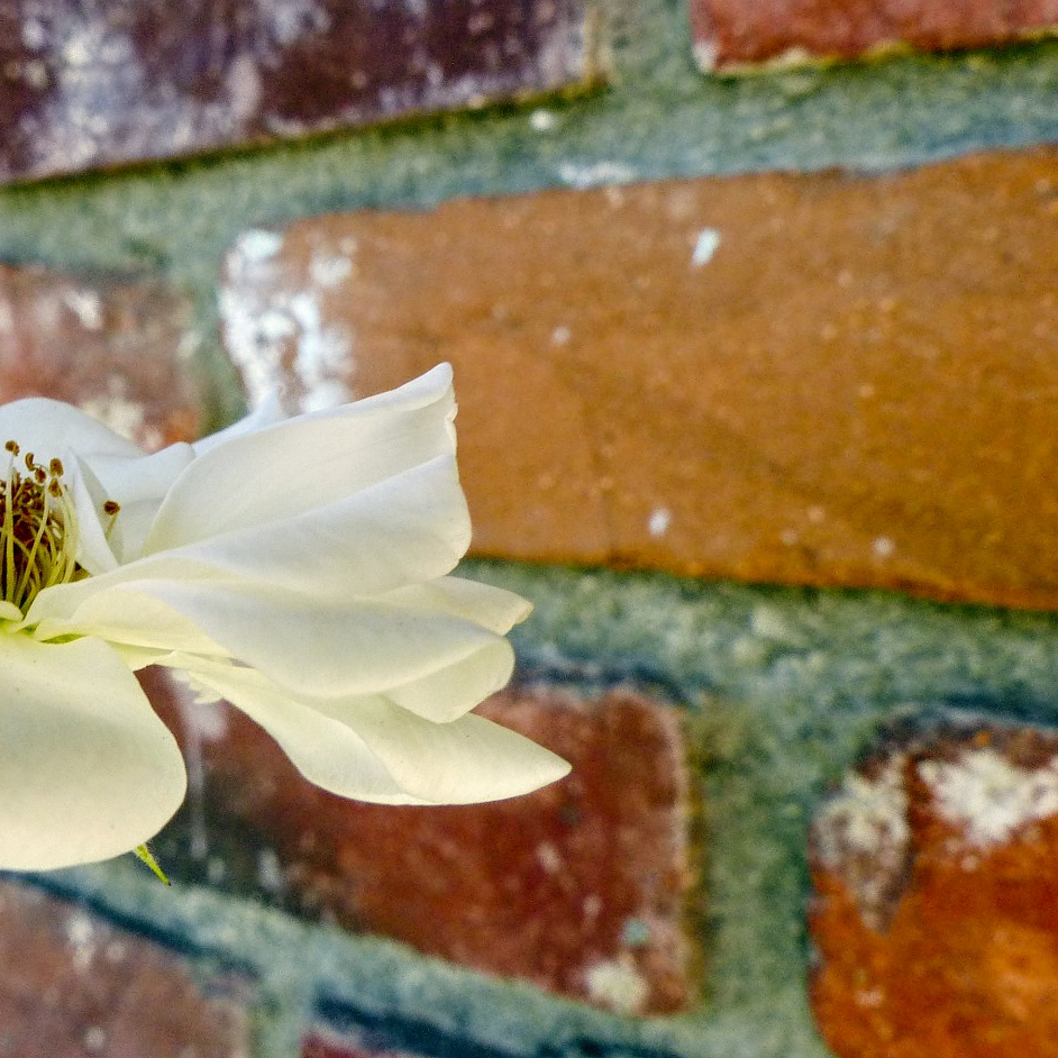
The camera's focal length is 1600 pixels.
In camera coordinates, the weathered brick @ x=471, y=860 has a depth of 0.30 m.
